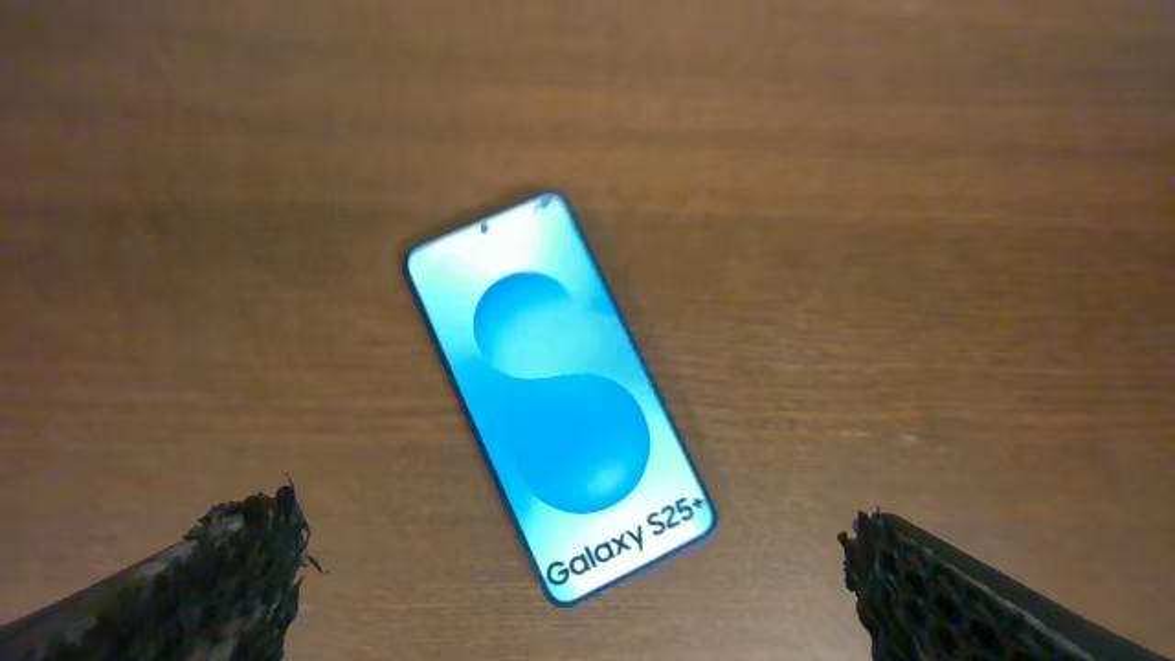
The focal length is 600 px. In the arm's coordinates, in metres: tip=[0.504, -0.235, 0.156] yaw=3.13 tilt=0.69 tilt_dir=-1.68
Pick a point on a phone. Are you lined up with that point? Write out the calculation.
Phone: at (601, 487)
Where the gripper would land if lowered straight down: (552, 499)
Error right in the image ≈ 0.020 m
Error up in the image ≈ 0.005 m
Image right, in the arm's axes = (cos(yaw), sin(yaw)) = (cos(3.13), sin(3.13)) = (-1.000, 0.012)
Image up, in the arm's axes = (-sin(yaw), cos(yaw)) = (-0.012, -1.000)
Move = error right · image right + error up · image up = 0.020 · (-1.000, 0.012) + 0.005 · (-0.012, -1.000) = (-0.020, -0.005) m
Goal = tip + move = (0.504, -0.235) + (-0.020, -0.005) = (0.484, -0.240) m
Length of the move = √((-0.020)² + (-0.005)²) = 0.021 m
Lined up (within 0.02 m)? 0.021 ≥ 0.02, so no
